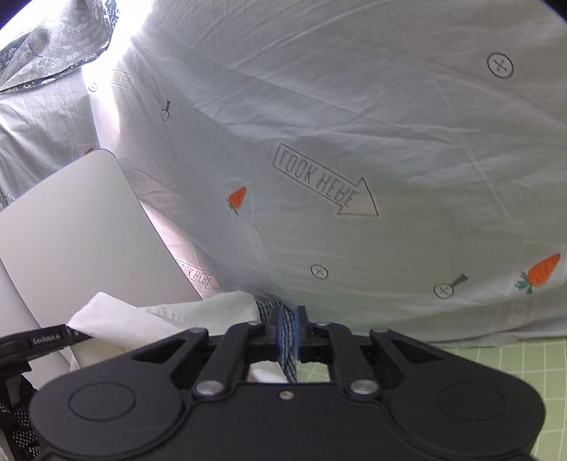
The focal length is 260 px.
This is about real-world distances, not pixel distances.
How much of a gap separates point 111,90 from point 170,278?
0.53 m

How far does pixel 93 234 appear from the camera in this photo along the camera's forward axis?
1.587ft

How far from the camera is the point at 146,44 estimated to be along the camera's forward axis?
0.37 m

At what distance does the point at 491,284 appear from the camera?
262 millimetres

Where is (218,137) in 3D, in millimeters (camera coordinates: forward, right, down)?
(379, -110, -170)

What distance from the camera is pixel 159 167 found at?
536mm

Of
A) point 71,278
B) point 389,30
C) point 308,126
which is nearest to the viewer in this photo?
point 389,30

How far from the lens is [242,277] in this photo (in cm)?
60.3

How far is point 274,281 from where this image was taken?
0.51 metres

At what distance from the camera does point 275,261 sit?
18.26 inches

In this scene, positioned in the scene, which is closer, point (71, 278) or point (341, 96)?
point (341, 96)

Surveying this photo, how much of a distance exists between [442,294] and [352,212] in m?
0.17

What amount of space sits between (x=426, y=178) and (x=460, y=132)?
0.07 metres

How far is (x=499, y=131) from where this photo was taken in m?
0.18

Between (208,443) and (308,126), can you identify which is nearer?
(208,443)

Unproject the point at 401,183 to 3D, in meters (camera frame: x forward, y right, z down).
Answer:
(0.260, 0.120, -0.067)

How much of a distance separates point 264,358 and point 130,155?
64.4 cm

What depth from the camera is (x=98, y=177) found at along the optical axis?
0.50m

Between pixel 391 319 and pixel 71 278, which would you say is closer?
pixel 391 319

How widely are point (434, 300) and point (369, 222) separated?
0.14 meters

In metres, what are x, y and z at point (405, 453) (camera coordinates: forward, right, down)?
(0.035, 0.022, 0.039)

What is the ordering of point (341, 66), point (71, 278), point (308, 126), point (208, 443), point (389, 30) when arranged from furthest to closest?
point (71, 278)
point (308, 126)
point (341, 66)
point (389, 30)
point (208, 443)

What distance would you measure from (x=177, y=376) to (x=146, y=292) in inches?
23.39
